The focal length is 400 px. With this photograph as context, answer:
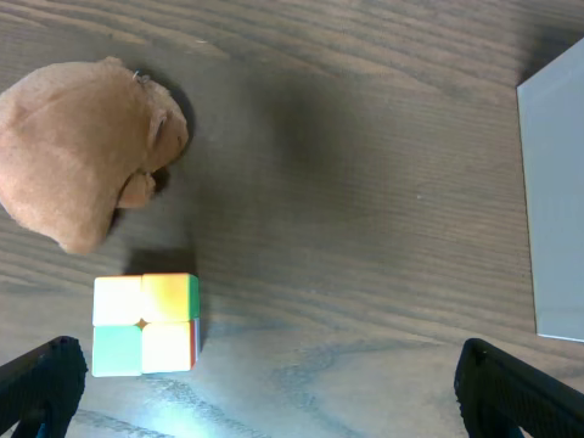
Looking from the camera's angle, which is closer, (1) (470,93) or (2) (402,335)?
(2) (402,335)

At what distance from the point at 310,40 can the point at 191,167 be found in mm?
132

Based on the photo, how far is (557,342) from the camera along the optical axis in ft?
0.911

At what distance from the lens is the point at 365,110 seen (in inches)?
11.49

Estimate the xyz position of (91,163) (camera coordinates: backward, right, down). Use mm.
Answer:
(-186, -98, -27)

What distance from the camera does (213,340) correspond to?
0.811 ft

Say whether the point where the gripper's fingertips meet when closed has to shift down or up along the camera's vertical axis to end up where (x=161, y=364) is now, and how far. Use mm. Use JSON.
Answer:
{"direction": "down", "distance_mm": 39}

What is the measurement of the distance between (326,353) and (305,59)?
209 millimetres

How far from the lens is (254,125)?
0.278 m

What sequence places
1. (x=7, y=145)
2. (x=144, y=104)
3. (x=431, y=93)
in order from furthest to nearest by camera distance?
(x=431, y=93), (x=144, y=104), (x=7, y=145)

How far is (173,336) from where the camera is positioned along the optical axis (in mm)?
196

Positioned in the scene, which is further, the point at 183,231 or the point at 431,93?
the point at 431,93

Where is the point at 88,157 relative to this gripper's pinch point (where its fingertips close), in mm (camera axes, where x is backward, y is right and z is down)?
(-89, -91, -64)

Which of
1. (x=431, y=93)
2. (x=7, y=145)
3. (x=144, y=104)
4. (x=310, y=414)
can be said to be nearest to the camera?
(x=7, y=145)

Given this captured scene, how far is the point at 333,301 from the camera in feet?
0.861

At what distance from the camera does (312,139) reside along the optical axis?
0.926 feet

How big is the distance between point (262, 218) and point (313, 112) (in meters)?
0.086

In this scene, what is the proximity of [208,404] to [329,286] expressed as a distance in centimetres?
10.6

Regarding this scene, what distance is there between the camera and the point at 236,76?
0.931 ft

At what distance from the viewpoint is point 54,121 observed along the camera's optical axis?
0.176 meters

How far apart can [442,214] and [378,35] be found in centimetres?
14.4

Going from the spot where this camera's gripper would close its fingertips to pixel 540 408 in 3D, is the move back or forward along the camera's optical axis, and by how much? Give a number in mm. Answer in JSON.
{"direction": "back", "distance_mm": 26}

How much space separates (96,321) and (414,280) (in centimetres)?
19.8

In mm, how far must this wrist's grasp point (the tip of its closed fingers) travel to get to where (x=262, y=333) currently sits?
163

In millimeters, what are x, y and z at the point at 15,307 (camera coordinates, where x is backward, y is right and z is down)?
(-234, -174, 55)

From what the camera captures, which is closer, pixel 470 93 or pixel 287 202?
pixel 287 202

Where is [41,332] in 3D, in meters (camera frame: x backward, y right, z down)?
(-0.234, -0.156, 0.071)
